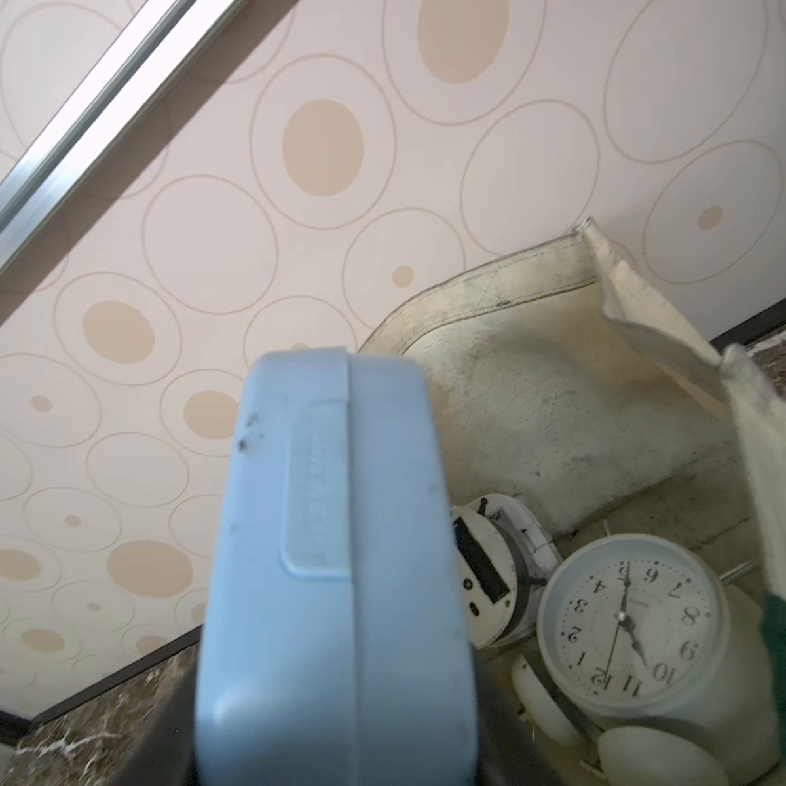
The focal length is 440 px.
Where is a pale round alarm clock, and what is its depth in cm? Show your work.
Pixel: (650, 642)
Edge pixels: (640, 725), (705, 565)
Apparent span = √((705 − 640)² + (725 − 565)²) = 173 px
Real span ≈ 8.3 cm
Distance from the camera = focal length × real span ÷ apparent span = 440 × 8.3 ÷ 173 = 21.1 cm
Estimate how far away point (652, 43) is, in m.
0.29
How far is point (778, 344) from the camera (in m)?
0.35
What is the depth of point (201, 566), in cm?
56.2
